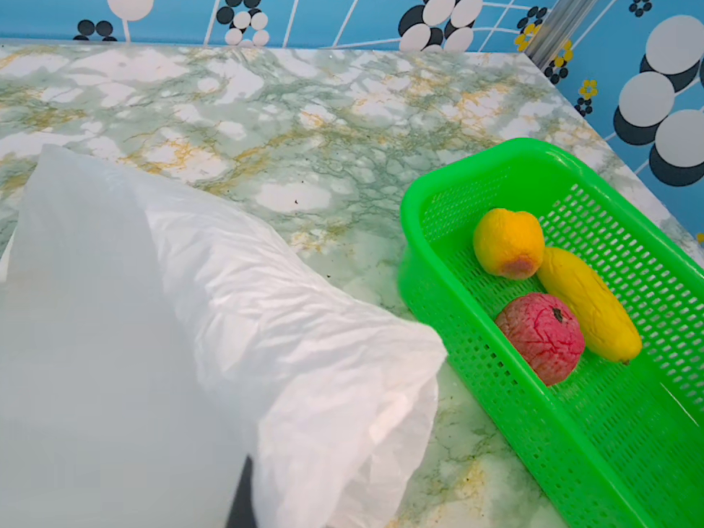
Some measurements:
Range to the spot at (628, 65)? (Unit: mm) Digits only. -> 820
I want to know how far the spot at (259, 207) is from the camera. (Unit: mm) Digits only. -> 481
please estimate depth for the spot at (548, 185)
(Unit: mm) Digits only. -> 561
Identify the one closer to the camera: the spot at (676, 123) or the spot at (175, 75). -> spot at (175, 75)
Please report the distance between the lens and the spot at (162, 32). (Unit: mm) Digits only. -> 569
